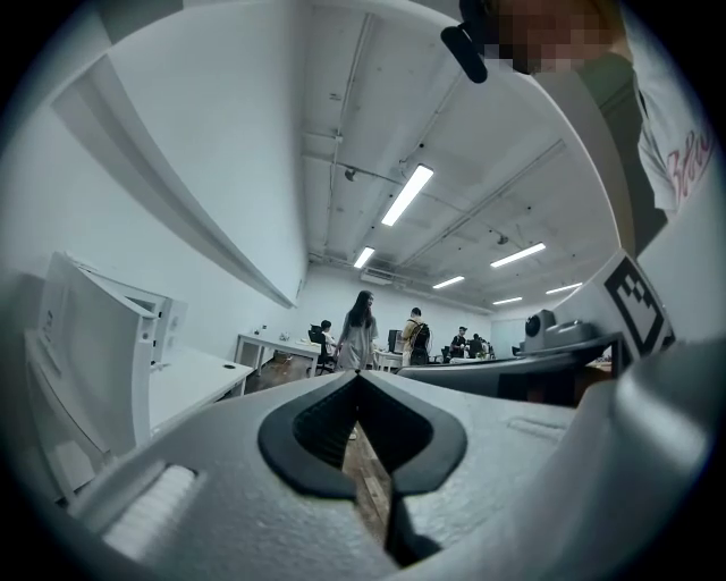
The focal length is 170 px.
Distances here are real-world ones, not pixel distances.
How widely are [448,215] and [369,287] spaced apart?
9.936ft

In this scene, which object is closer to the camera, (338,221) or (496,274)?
(338,221)

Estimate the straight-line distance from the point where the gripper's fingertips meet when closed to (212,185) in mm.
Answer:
1145

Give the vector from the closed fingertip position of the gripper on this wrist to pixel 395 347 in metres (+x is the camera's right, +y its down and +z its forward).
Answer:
(0.723, 1.131, 3.127)

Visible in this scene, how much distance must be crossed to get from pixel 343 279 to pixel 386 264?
1.380 meters

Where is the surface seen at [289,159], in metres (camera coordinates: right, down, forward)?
(-0.754, -1.421, 1.556)

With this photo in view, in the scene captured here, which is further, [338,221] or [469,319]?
[469,319]

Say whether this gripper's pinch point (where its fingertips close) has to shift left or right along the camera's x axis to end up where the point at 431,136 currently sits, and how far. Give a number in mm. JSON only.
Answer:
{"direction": "right", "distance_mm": 888}

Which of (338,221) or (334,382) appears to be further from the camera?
(338,221)

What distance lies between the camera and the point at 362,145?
1.812 m

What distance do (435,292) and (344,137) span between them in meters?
4.851

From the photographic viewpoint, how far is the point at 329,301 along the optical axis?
4990 mm

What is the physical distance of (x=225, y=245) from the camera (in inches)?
44.81

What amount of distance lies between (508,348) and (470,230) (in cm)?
432.9

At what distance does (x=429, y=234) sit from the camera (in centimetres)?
352.4

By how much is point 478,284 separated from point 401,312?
288.4cm

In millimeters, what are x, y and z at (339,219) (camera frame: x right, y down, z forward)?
(-388, -1435, 3435)

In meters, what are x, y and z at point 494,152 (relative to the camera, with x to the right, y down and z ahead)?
(1.751, -1.751, 1.511)

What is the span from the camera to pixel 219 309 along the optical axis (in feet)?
4.186

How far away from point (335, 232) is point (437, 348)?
456.4cm

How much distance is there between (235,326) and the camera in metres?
1.644

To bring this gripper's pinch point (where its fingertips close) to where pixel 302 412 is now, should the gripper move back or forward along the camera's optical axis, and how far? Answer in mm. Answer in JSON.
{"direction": "back", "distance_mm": 47}

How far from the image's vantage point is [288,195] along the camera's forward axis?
1940mm

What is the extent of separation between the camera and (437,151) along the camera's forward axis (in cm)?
176.9

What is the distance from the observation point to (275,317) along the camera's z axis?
326.3 cm

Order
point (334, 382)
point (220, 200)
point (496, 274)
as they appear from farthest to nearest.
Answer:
1. point (496, 274)
2. point (220, 200)
3. point (334, 382)

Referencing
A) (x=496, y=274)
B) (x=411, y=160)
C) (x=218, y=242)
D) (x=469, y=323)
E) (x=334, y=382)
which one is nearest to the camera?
(x=334, y=382)
